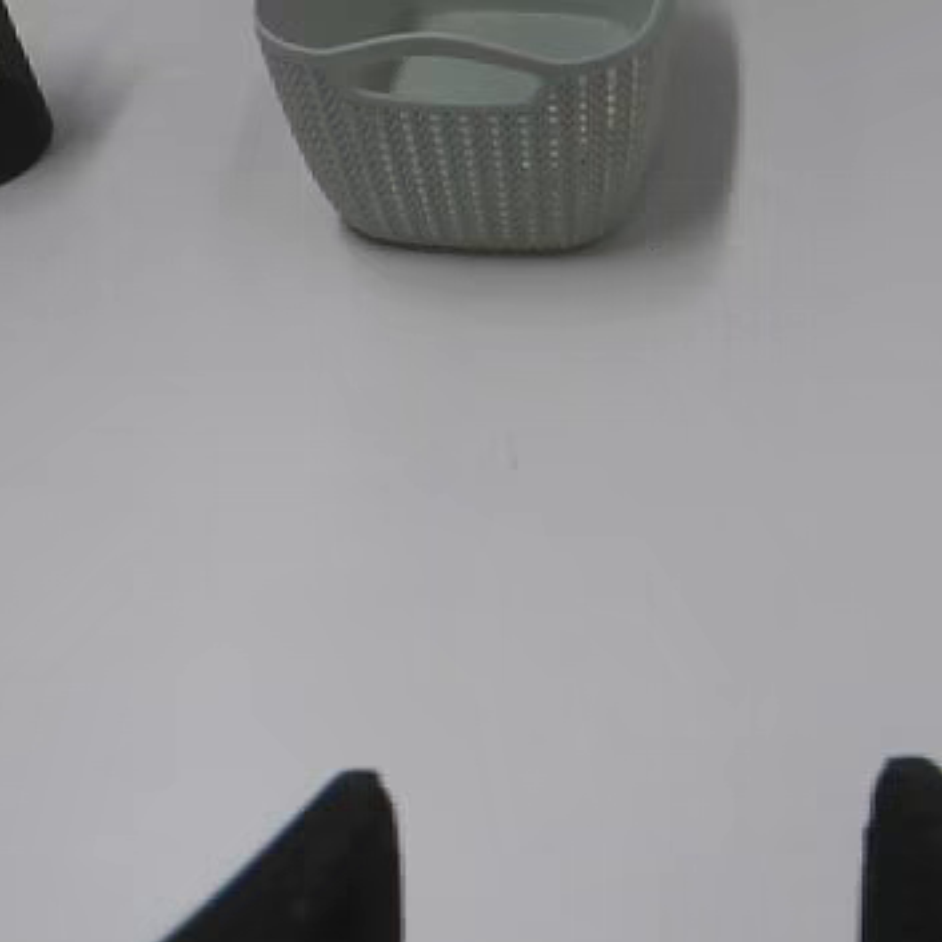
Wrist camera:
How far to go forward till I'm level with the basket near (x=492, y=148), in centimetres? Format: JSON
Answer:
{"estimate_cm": 39.6}
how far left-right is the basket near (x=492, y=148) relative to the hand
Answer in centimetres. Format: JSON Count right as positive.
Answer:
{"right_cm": -4.5}
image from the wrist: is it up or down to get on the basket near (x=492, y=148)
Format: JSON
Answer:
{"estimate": "up"}
